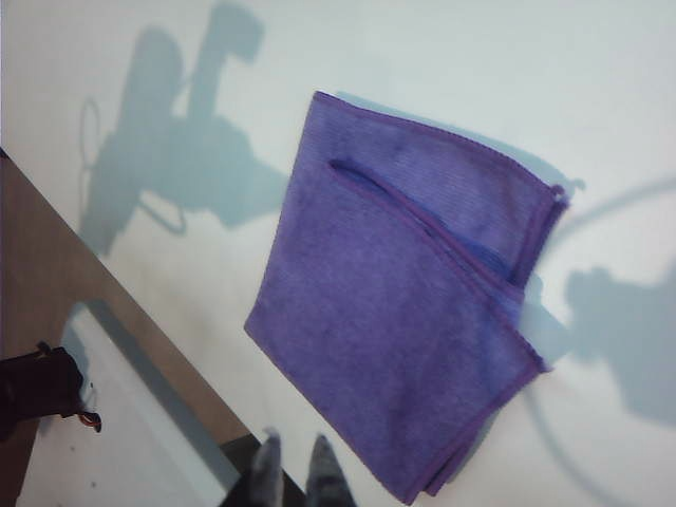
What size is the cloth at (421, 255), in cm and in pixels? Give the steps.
Actual span ≈ 17.2 cm
Edges: (362, 460), (457, 134)
Apparent span = sqrt((457 - 362)^2 + (460 - 134)^2) = 340 px
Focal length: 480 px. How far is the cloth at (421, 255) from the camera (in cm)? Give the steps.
Distance = focal length * actual span / apparent span = 480 * 17.2 / 340 = 24.3 cm
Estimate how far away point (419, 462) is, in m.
0.23
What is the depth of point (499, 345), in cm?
20.1
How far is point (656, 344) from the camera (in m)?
0.19
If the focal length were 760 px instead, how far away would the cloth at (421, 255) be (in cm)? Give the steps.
Distance = focal length * actual span / apparent span = 760 * 17.2 / 340 = 38.4 cm
